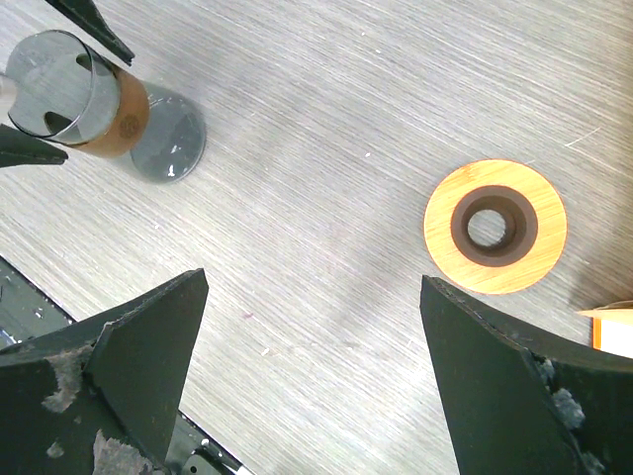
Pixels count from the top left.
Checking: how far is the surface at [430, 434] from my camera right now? Approx. 31.1 cm.
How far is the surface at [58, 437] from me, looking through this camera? Approx. 6.8 cm.
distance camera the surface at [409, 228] Approx. 32.2 cm.
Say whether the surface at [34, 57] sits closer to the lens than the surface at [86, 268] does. Yes.
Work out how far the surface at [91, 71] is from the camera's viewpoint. Approx. 24.5 cm.
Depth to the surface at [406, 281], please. Approx. 32.1 cm.
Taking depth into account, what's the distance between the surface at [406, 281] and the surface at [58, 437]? Approx. 27.9 cm.
